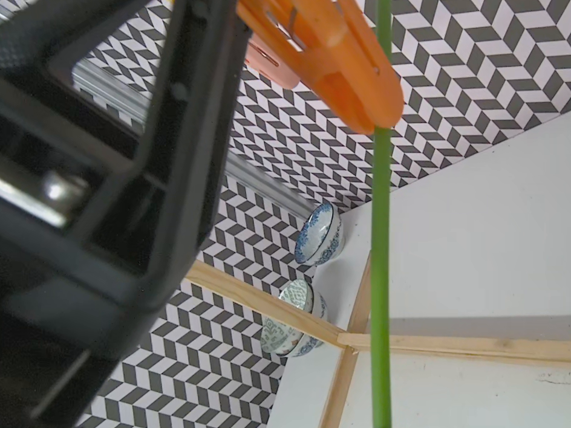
Operator: For my depth test, please say which of the spot at (131,378) and the spot at (463,390) is the farther object.
Robot: The spot at (131,378).
Operator: For my depth test, please say which of the spot at (475,124) and the spot at (504,298) is the farther object.
Robot: The spot at (475,124).
Operator: For my depth test, please say which of the spot at (301,37) and the spot at (297,323) is the farther object.
Robot: The spot at (297,323).
Operator: In this picture, how far from the camera is the spot at (264,271)?
Robot: Around 75.8 cm.
Operator: Can you measure the spot at (463,390) to the spot at (301,37)?
Robot: Around 36.6 cm.
